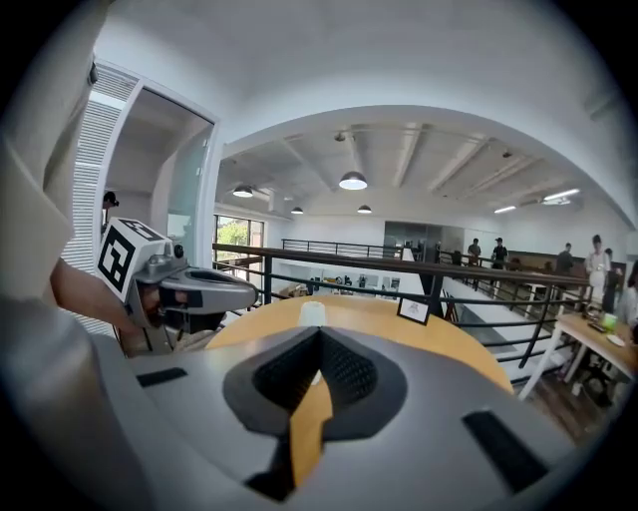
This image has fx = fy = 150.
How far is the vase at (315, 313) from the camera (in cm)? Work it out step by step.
Physical span ≈ 4.6 cm
Opposite edges: (300, 313), (325, 313)
Apparent span = 325 − 300 = 25 px
Distance = focal length × physical span ÷ apparent span = 150 × 4.6 ÷ 25 = 27.6 cm
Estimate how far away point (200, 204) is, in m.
1.060
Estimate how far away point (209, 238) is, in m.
1.193
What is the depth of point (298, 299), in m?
0.721
